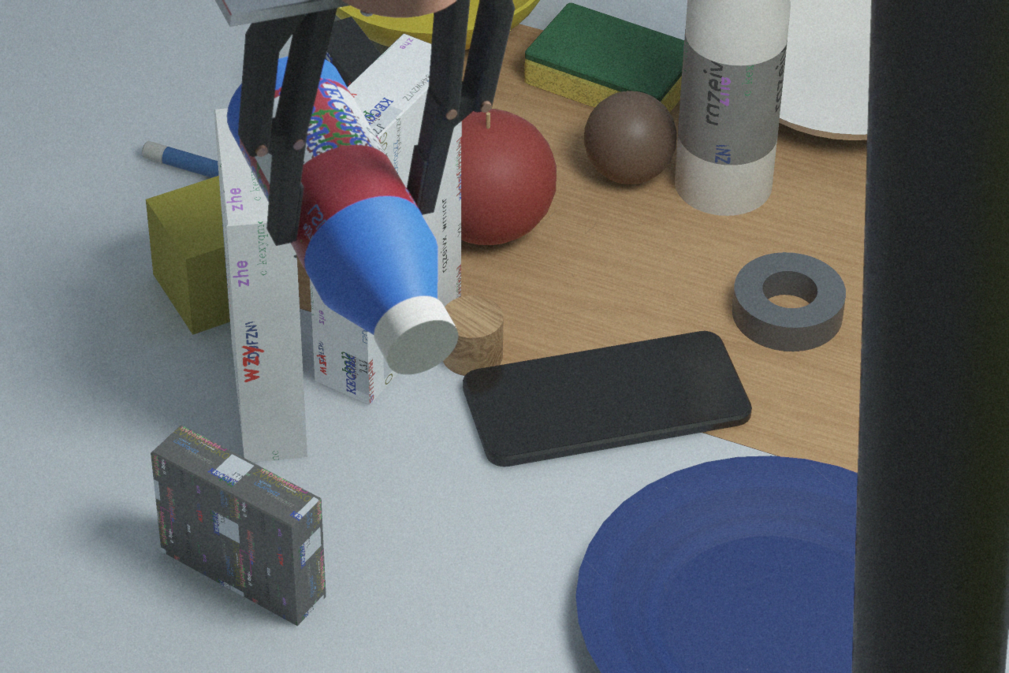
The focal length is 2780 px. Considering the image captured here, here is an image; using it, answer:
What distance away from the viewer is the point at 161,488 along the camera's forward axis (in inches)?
56.80

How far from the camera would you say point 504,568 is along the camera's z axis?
147.6cm

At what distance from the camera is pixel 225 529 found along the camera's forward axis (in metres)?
1.43

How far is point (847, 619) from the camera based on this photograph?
144.8 cm

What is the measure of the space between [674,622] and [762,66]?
35.3cm

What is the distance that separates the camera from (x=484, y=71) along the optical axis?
3.519 feet

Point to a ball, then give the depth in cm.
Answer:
[630,137], 166.5 cm

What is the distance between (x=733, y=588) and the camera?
1.46m

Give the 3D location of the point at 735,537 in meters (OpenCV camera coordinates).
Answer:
(0.124, 0.108, 1.488)

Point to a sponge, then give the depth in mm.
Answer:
[604,58], 1753 mm

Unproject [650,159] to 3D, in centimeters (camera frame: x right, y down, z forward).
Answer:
(8.8, -10.7, 167.2)

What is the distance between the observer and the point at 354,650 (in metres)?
1.43

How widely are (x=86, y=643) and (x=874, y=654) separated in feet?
1.85

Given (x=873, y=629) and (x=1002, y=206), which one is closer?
(x=1002, y=206)

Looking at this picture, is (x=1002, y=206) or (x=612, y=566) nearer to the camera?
(x=1002, y=206)

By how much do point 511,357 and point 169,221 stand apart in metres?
0.21

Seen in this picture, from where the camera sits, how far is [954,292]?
87.4 centimetres

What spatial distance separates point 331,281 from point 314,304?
0.45m

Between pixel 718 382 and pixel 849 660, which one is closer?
pixel 849 660
